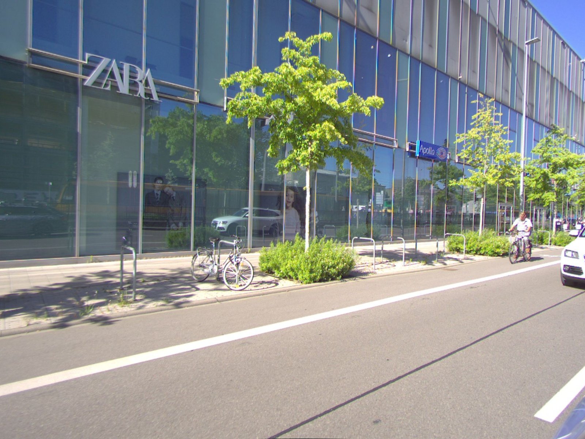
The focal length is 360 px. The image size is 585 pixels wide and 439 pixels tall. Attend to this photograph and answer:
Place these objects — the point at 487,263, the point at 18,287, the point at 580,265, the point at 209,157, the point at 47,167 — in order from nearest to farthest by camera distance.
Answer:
the point at 18,287 → the point at 580,265 → the point at 47,167 → the point at 487,263 → the point at 209,157

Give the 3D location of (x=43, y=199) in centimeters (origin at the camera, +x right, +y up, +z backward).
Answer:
(-593, 46, -889)

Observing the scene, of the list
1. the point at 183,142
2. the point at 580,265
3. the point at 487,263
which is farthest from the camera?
the point at 183,142

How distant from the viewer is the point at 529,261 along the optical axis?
1242cm

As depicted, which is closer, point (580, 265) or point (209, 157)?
point (580, 265)

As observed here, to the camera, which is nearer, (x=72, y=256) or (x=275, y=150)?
(x=72, y=256)

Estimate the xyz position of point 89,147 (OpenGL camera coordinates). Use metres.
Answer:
(-5.74, 1.98, -10.49)

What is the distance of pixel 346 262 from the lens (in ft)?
28.8

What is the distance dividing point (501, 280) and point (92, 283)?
29.8 ft

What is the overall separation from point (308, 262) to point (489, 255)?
9.50 meters

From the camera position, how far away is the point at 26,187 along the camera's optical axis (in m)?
8.67

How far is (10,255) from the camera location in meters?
8.58

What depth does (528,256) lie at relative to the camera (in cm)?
1412

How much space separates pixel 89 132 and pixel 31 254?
11.9 ft

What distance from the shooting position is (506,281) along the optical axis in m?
8.56

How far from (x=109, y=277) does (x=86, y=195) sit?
3.70 m

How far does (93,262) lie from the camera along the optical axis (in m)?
9.45

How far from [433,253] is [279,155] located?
7361mm

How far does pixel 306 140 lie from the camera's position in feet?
30.2

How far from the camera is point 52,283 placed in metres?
7.18

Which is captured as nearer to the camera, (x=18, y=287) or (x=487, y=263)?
(x=18, y=287)

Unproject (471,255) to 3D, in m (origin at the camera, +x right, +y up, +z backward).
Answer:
(7.09, -1.35, -14.07)

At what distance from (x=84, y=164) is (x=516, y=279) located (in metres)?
11.4
